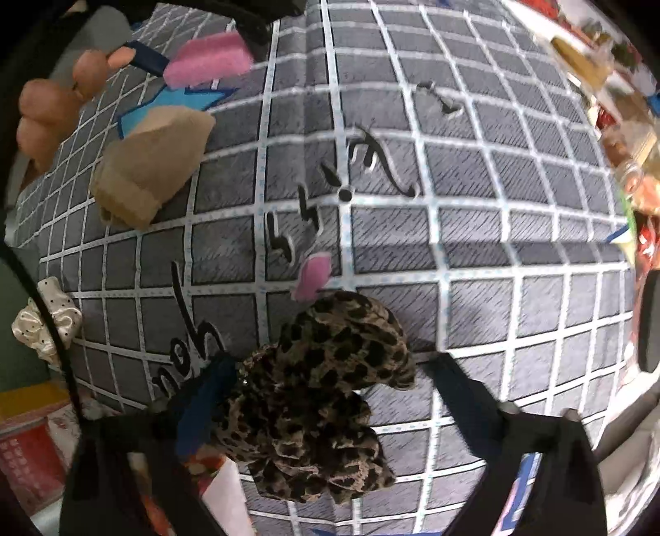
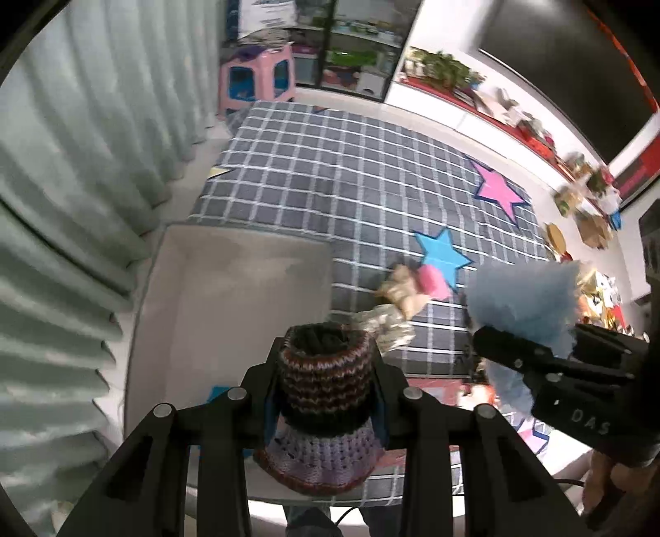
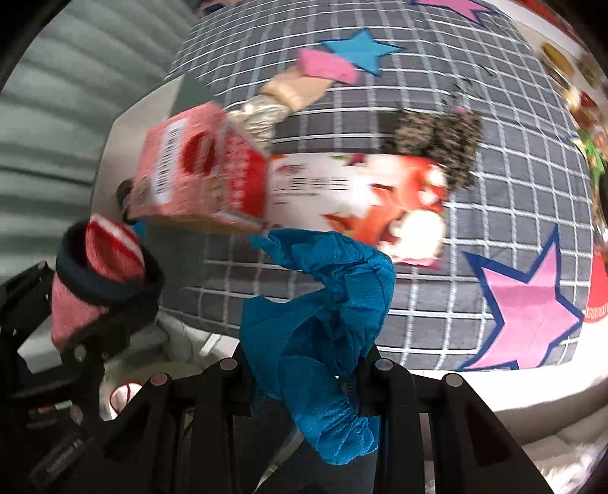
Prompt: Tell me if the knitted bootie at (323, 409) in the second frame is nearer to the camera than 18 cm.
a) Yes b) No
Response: a

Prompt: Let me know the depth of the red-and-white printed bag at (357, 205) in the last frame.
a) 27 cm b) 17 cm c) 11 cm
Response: b

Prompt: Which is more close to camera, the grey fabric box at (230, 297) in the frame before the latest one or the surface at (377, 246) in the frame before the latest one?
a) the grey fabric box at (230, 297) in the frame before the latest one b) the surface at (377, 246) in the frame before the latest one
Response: a

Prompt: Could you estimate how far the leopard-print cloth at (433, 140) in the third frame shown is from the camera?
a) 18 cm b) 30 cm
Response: a

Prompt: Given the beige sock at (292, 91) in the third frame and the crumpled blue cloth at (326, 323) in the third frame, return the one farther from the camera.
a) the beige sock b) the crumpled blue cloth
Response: a

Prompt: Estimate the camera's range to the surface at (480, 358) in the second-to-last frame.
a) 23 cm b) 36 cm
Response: b

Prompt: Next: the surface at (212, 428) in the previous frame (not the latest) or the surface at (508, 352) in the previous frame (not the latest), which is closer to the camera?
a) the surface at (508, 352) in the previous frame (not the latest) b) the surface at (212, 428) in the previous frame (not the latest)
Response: b

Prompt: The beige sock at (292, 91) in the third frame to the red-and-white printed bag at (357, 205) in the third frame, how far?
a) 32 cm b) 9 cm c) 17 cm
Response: c

